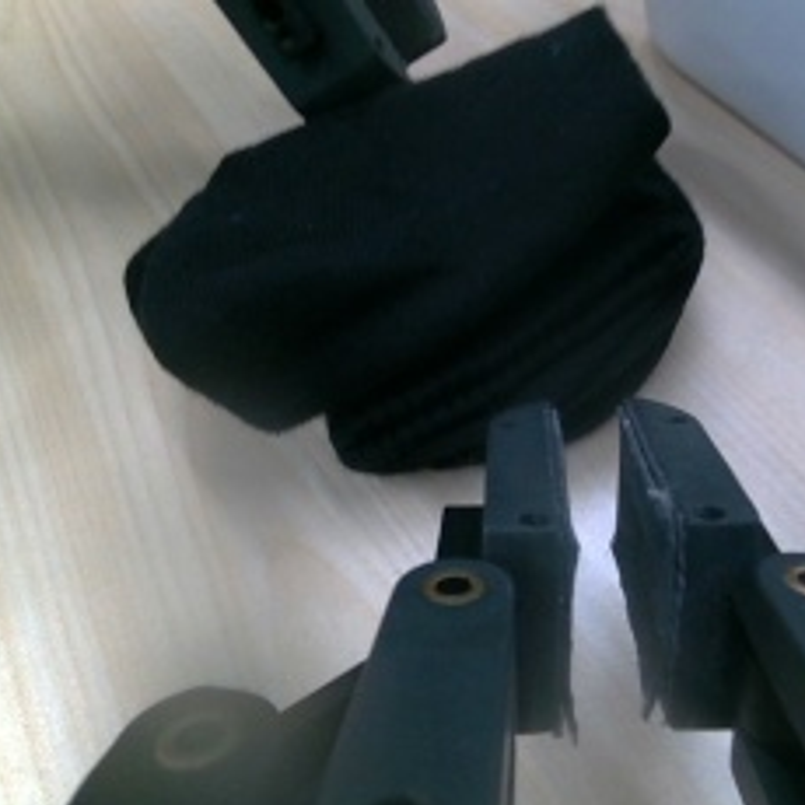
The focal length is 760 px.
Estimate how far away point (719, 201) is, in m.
0.177
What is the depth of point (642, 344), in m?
0.144
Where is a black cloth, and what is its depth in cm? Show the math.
Pixel: (421, 271)
Endpoints: (182, 378), (672, 189)
Apparent span = √((672 − 182)² + (378 − 189)²) = 525 px
Physical span ≈ 9.7 cm
Distance from the camera = focal length × physical span ÷ apparent span = 760 × 9.7 ÷ 525 = 14.0 cm
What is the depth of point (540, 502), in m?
0.076
